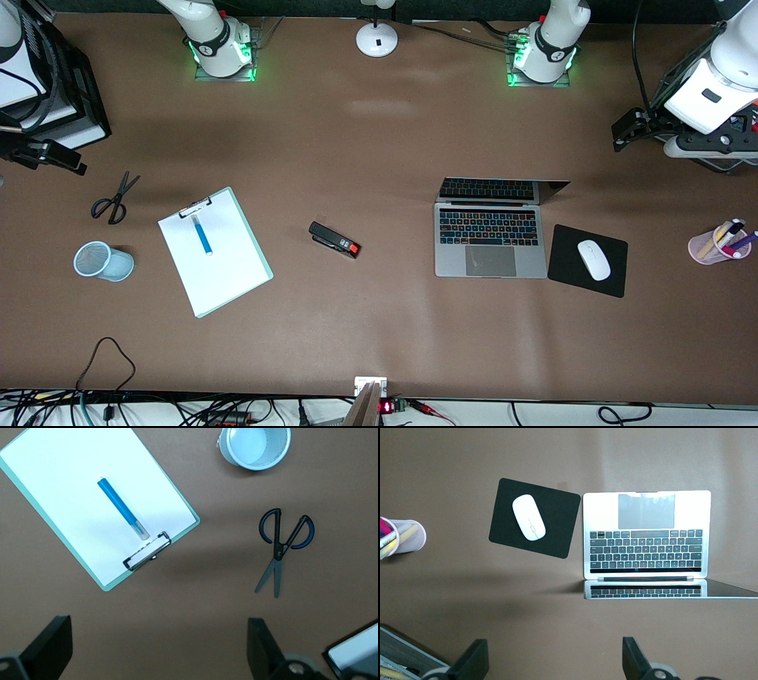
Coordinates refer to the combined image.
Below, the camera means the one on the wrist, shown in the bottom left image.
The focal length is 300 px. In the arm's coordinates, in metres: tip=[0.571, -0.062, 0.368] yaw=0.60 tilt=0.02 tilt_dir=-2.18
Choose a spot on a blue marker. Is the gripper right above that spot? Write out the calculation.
Blue marker: pixel (121, 507)
Spot straight below the gripper: (177, 525)
Offset right in the picture ~ -0.094 m
Offset up in the picture ~ 0.035 m
Picture right, in the arm's axes = (cos(yaw), sin(yaw)) = (cos(0.60), sin(0.60)) = (0.825, 0.565)
Picture up, in the arm's axes = (-sin(yaw), cos(yaw)) = (-0.565, 0.825)
Move = offset right * picture right + offset up * picture up = -0.094 * (0.825, 0.565) + 0.035 * (-0.565, 0.825) = (-0.097, -0.024) m
New position = tip + move = (0.571, -0.062) + (-0.097, -0.024) = (0.474, -0.086) m
Length of the move = sqrt((-0.097)**2 + (-0.024)**2) = 0.100 m
Lined up (within 0.02 m)? 0.100 >= 0.02, so no
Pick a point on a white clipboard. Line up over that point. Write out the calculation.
White clipboard: pixel (56, 453)
Spot straight below the gripper: (177, 525)
Offset right in the picture ~ -0.204 m
Offset up in the picture ~ 0.129 m
Picture right, in the arm's axes = (cos(yaw), sin(yaw)) = (cos(0.60), sin(0.60)) = (0.825, 0.565)
Picture up, in the arm's axes = (-sin(yaw), cos(yaw)) = (-0.565, 0.825)
Move = offset right * picture right + offset up * picture up = -0.204 * (0.825, 0.565) + 0.129 * (-0.565, 0.825) = (-0.241, -0.009) m
New position = tip + move = (0.571, -0.062) + (-0.241, -0.009) = (0.330, -0.071) m
Length of the move = sqrt((-0.241)**2 + (-0.009)**2) = 0.241 m
Lined up to begin with (within 0.02 m)? 0.241 >= 0.02, so no
